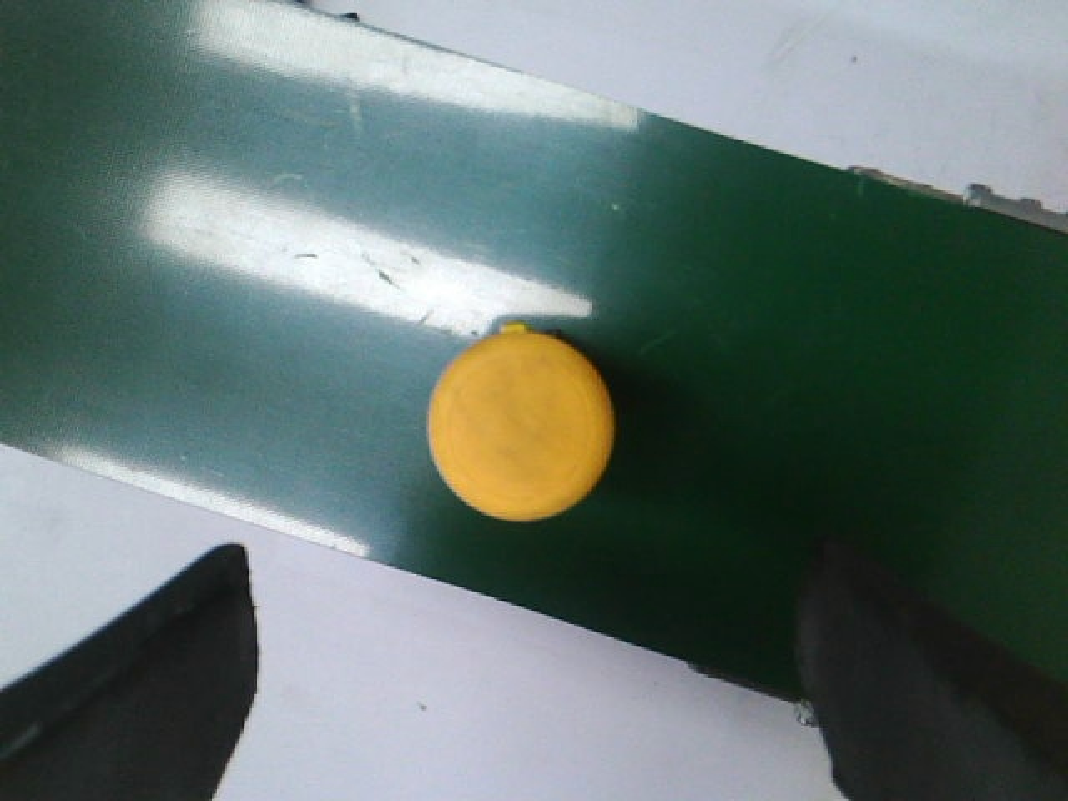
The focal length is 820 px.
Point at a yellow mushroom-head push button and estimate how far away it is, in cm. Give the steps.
Location: (521, 426)
Endpoints: (455, 360), (588, 493)
Span in pixels = √((588 − 455)² + (493 − 360)²) = 188 px
Physical span ≈ 4.0 cm
Depth = focal length × physical span ÷ span in pixels = 820 × 4.0 ÷ 188 = 17.4 cm
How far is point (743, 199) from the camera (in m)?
0.232
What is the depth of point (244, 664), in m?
0.109
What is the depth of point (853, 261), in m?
0.231
